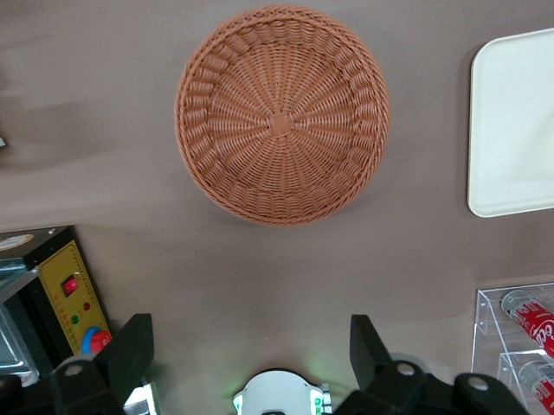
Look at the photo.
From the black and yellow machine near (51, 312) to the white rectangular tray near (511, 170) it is 74 cm.
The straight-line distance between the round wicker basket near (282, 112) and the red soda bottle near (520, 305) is 52 cm.
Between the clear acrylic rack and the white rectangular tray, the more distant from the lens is the clear acrylic rack.
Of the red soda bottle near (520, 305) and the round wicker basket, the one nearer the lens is the round wicker basket.
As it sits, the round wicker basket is 6 cm tall.
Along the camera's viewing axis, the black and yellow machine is 50 cm out.
